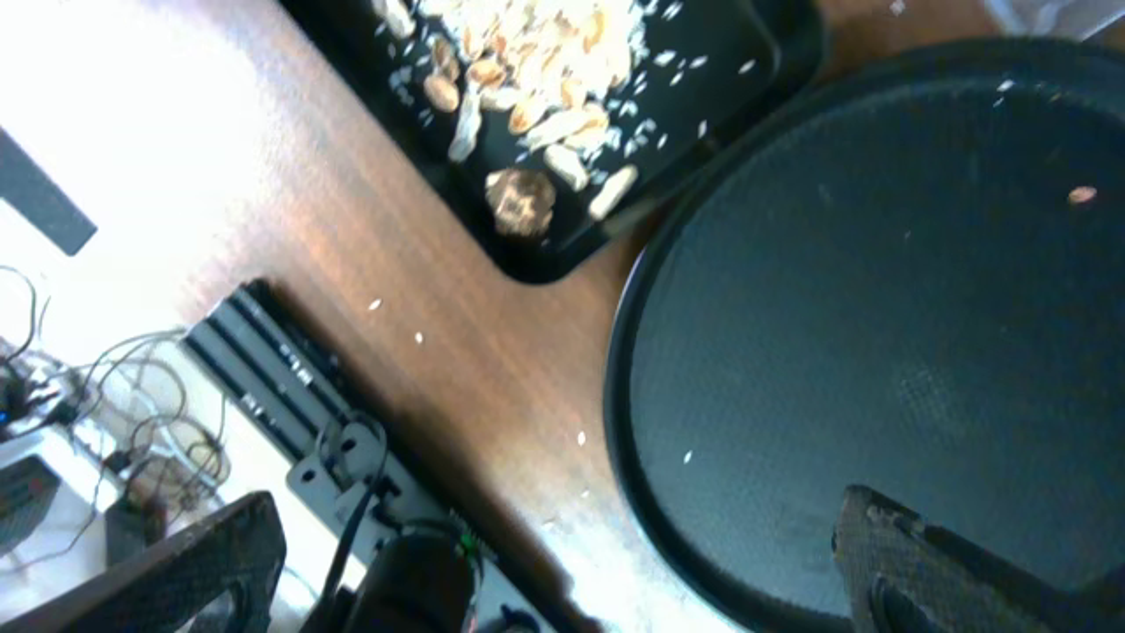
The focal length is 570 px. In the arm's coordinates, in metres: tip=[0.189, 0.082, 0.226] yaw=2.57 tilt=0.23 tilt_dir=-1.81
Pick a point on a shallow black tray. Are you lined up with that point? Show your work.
Shallow black tray: pixel (735, 32)
Going straight down, the gripper lands at: (595, 280)
Error right in the picture ≈ 0.068 m
Error up in the picture ≈ 0.131 m
Picture right, in the arm's axes = (cos(yaw), sin(yaw)) = (cos(2.57), sin(2.57)) = (-0.841, 0.541)
Picture up, in the arm's axes = (-sin(yaw), cos(yaw)) = (-0.541, -0.841)
Move = error right · picture right + error up · picture up = 0.068 · (-0.841, 0.541) + 0.131 · (-0.541, -0.841) = (-0.128, -0.073) m
New position = tip + move = (0.189, 0.082) + (-0.128, -0.073) = (0.061, 0.009) m
Length of the move = √((-0.128)² + (-0.073)²) = 0.147 m
Lined up (within 0.02 m)? 0.147 ≥ 0.02, so no
